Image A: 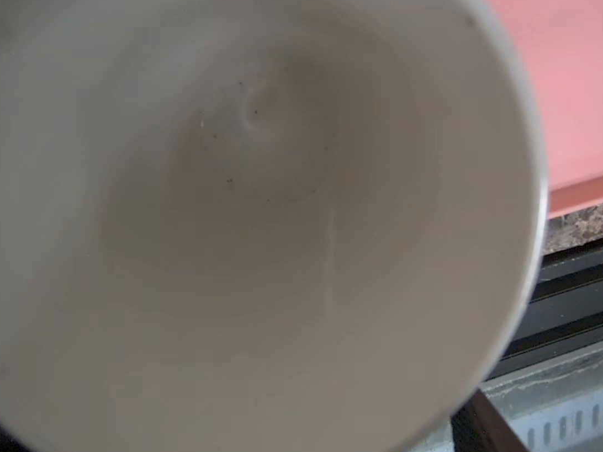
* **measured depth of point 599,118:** 6.1 inches.
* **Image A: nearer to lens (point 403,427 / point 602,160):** Point 403,427.
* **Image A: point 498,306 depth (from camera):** 2.4 inches.
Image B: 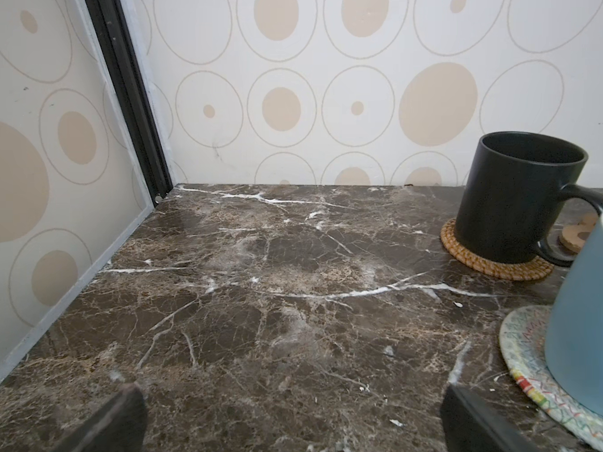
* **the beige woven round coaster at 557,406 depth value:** 7.5 inches.
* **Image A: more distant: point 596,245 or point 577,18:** Point 596,245.
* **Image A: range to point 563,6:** 5.4 inches.
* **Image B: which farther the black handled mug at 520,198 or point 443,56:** Point 443,56.
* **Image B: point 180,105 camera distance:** 17.9 inches.
